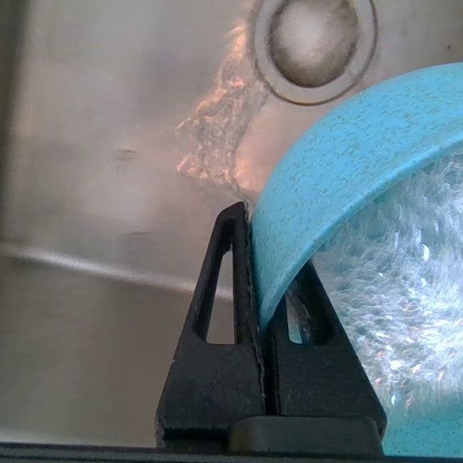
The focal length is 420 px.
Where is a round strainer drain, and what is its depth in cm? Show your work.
Location: (315, 34)
Endpoints: (254, 52), (372, 52)
Apparent size = 372 - 254 = 118 px
Physical size ≈ 10.9 cm
Distance from the camera = focal length · physical size / apparent size = 420 · 10.9 / 118 = 38.8 cm
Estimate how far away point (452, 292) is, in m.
0.151
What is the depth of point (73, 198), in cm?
38.9
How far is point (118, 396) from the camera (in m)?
0.309
